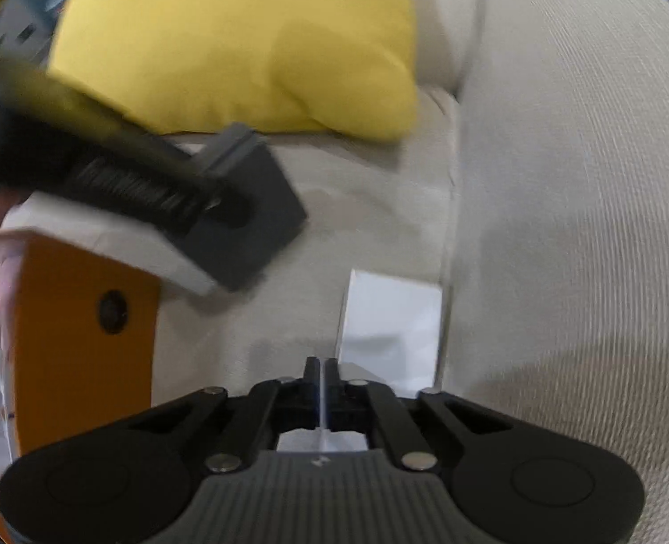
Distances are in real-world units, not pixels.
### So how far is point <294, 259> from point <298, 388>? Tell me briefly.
Somewhere around 14.0 cm.

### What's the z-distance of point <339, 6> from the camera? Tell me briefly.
About 19.1 cm from the camera.

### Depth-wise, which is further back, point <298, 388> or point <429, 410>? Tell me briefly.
Point <298, 388> is farther.

